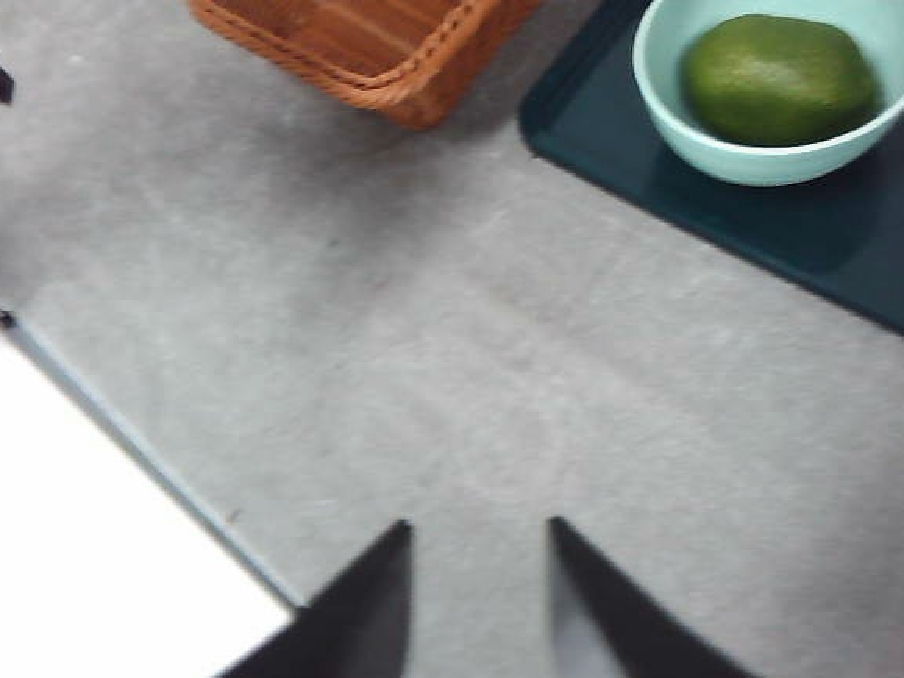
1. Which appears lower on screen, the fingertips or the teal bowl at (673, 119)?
the fingertips
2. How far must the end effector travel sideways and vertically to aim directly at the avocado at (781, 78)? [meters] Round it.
0.13 right / 0.08 up
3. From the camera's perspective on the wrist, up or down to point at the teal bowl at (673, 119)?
up
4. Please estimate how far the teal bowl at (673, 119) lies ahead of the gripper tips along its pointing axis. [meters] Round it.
0.22
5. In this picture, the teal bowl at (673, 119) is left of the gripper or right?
right
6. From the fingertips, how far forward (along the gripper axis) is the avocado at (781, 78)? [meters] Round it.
0.22
